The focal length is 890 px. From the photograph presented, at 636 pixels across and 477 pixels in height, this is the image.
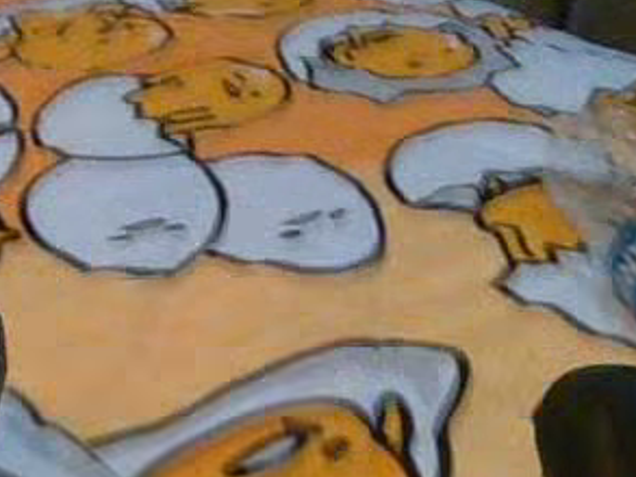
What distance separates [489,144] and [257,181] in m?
0.153

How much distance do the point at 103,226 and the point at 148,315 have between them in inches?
3.54

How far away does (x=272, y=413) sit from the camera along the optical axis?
1.125 feet

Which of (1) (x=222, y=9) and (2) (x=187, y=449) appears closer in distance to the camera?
(2) (x=187, y=449)

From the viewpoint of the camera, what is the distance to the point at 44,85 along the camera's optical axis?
2.125 feet

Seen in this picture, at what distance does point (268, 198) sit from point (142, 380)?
0.565 ft

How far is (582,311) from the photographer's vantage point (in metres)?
0.422

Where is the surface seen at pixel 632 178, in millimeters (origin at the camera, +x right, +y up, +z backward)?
(178, 32, -537)

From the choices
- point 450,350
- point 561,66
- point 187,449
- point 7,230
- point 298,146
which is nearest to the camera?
point 187,449

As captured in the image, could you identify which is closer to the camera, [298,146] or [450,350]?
[450,350]

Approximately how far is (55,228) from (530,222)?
0.832 feet

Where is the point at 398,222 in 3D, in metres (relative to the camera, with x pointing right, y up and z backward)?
(0.042, 0.008, -0.485)

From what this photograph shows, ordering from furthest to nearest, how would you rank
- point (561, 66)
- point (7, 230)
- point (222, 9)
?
point (222, 9)
point (561, 66)
point (7, 230)

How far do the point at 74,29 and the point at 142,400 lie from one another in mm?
510

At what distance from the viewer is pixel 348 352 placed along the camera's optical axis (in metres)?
0.381

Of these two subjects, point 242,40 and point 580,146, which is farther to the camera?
point 242,40

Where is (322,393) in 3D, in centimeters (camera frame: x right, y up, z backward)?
(0.2, -6.3, -35.6)

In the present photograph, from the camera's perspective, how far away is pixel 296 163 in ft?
1.785

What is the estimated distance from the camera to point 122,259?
440 mm

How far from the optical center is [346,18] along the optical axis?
2.652 feet

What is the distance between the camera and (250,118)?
0.605m

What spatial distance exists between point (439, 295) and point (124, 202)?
0.602ft

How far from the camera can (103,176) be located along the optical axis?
0.521 m
